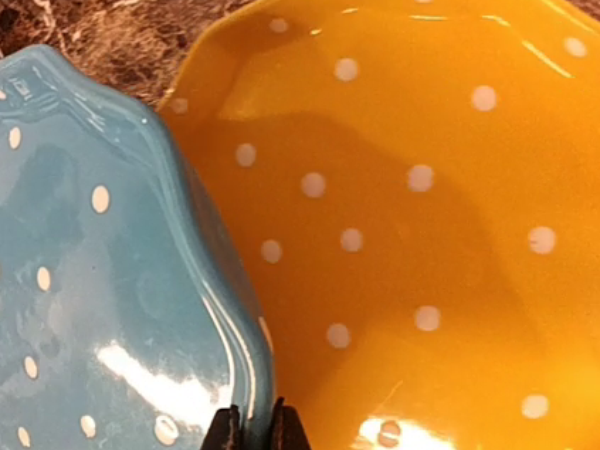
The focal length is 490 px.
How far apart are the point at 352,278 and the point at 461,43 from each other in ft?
0.263

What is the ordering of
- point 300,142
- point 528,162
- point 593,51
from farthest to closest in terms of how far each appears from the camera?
1. point 300,142
2. point 528,162
3. point 593,51

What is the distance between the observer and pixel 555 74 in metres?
0.126

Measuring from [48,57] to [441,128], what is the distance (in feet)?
0.377

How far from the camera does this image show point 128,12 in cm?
27.6

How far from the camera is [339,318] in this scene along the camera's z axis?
15.5 centimetres

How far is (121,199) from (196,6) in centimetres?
17.6

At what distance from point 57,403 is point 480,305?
138 millimetres

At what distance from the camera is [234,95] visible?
0.165 metres

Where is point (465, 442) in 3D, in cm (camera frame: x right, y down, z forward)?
(5.4, 7.0, 14.0)

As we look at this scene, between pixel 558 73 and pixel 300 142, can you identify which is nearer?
pixel 558 73

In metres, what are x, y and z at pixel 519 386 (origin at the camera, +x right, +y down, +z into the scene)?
(0.068, 0.050, 0.135)

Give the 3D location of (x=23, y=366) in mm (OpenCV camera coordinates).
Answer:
(-97, 53, 149)

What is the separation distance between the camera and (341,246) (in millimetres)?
154

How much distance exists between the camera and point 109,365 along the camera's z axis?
0.126 m

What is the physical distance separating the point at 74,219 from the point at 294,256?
0.071 m

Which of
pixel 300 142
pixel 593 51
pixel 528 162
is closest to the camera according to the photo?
pixel 593 51

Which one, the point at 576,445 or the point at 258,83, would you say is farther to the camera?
the point at 258,83

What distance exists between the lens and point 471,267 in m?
0.140

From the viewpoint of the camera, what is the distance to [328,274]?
0.156m

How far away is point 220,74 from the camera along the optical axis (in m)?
0.161
